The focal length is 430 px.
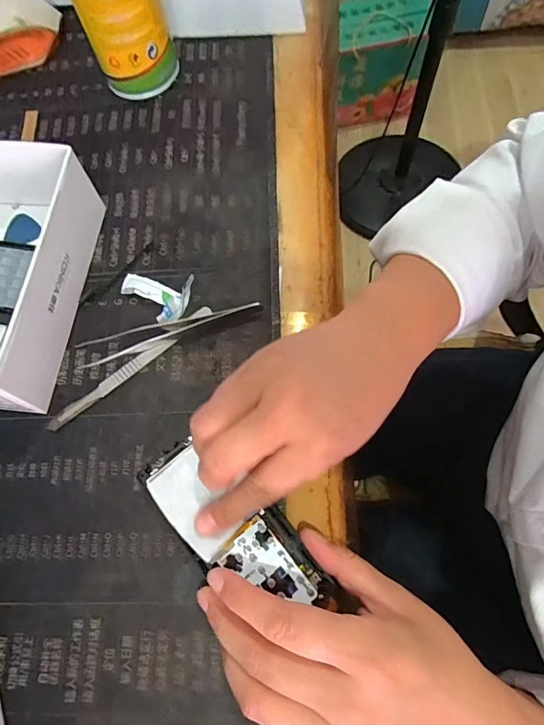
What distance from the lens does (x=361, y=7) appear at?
1286mm

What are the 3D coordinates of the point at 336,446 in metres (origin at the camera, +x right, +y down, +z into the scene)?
(0.031, 0.042, 0.204)

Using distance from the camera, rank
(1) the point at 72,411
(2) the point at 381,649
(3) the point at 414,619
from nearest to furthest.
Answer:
1. (2) the point at 381,649
2. (3) the point at 414,619
3. (1) the point at 72,411

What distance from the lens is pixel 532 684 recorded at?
260mm

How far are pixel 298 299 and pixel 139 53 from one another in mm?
239

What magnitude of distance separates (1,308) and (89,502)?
0.160 meters

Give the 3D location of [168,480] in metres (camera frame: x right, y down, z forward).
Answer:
(-0.061, 0.071, 0.245)

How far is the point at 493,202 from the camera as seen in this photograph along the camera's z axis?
29.3cm

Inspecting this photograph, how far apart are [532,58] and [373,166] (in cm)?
73.5

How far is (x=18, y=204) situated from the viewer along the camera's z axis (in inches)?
14.17

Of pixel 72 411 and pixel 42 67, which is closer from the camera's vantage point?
pixel 72 411

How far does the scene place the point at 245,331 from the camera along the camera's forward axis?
11.96 inches

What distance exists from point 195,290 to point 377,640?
0.250m

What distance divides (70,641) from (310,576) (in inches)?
5.69

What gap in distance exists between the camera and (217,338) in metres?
0.304

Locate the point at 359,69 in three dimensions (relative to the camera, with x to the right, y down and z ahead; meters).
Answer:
(0.240, -0.778, 1.290)

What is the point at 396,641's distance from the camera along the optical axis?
18.4 centimetres

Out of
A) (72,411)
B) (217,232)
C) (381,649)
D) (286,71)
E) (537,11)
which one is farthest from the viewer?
(537,11)

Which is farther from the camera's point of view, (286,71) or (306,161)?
(286,71)

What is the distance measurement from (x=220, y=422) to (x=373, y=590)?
124 mm

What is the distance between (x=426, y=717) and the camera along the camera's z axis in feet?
0.597

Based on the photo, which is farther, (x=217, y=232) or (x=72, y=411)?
(x=217, y=232)

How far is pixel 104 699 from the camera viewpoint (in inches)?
8.34
